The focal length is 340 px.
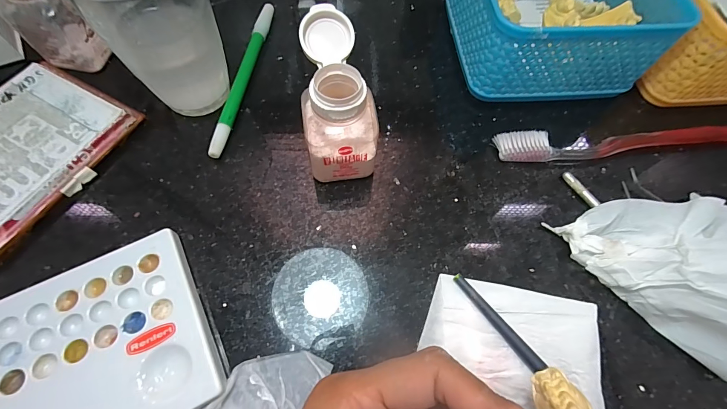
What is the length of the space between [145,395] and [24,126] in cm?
18.5

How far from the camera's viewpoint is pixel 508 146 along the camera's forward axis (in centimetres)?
22.7

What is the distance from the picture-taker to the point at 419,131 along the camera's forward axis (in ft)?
0.791

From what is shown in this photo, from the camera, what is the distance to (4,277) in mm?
190

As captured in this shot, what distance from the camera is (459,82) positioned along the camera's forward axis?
0.261 metres

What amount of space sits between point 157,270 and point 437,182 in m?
0.172

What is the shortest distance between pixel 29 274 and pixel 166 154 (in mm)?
97

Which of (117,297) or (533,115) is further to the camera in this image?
(533,115)

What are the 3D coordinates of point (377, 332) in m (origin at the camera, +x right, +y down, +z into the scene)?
(0.008, 0.069, 0.185)

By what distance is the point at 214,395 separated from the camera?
162 mm

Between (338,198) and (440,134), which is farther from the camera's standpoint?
(440,134)

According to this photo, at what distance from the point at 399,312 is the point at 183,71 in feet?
0.627

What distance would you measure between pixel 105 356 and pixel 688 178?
770 millimetres

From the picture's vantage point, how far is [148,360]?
16.7 cm

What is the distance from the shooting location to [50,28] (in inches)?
8.54

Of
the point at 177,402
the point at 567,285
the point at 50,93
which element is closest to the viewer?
the point at 177,402

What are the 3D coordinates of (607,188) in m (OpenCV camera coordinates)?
(0.164, -0.011, 0.227)

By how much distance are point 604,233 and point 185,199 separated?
25.8 centimetres

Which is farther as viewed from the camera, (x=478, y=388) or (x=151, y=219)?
(x=151, y=219)

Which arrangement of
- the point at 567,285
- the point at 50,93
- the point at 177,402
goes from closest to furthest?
the point at 177,402
the point at 567,285
the point at 50,93

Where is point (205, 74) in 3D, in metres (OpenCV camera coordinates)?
(-0.098, -0.081, 0.210)

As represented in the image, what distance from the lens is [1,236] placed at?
0.189 m

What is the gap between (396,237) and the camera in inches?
8.18
